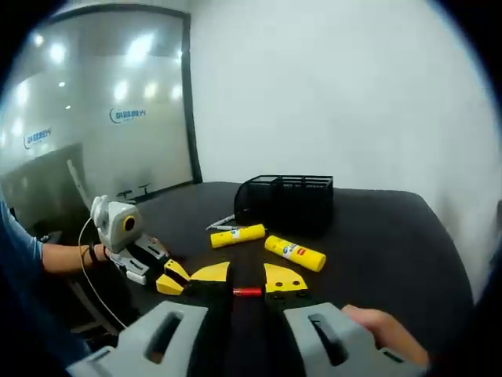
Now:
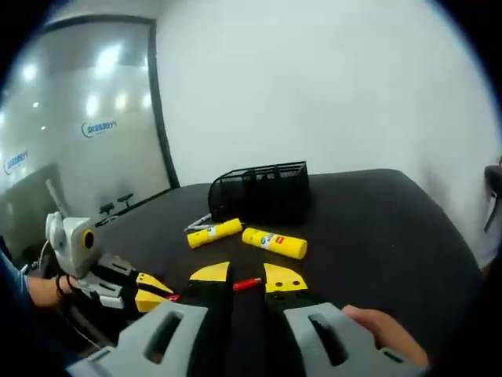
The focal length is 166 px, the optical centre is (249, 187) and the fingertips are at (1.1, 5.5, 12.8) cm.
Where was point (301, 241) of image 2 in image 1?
[321, 255]
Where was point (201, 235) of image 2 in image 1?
[225, 236]
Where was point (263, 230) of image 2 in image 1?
[286, 240]
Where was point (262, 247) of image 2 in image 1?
[283, 256]
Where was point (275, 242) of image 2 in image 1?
[297, 253]
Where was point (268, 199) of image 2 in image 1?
[293, 209]
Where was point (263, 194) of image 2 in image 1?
[289, 203]
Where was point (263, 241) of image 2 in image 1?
[285, 250]
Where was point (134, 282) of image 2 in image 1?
[162, 266]
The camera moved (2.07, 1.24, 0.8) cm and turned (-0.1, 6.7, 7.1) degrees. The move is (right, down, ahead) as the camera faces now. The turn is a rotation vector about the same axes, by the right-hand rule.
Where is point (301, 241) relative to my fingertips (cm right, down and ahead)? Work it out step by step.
Same point in image 1: (321, 255)
Lens distortion: too large to triangulate
Depth by eye ~ 21.6 cm
Right of the camera ~ 7.3 cm
Down from the camera ~ 7.6 cm
From the fingertips = (right, down, depth) - fingertips = (7.3, 7.6, 21.6) - (1.1, 5.5, 12.8) = (6.2, 2.1, 8.8) cm
Between the fingers? no
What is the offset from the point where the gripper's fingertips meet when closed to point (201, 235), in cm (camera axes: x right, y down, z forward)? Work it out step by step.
Same point in image 1: (225, 236)
Lens distortion: too large to triangulate
Depth by eye ~ 30.7 cm
Right of the camera ~ -9.3 cm
Down from the camera ~ 9.4 cm
From the fingertips = (right, down, depth) - fingertips = (-9.3, 9.4, 30.7) - (1.1, 5.5, 12.8) = (-10.4, 3.9, 17.9) cm
Between the fingers? no
